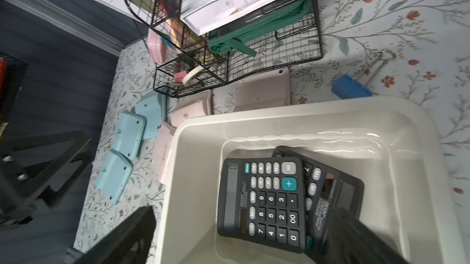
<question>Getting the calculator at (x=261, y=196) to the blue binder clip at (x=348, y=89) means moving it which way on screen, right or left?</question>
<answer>right</answer>
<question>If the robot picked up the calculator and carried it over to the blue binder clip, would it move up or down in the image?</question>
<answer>up</answer>
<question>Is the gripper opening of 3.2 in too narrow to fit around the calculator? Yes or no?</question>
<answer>yes</answer>
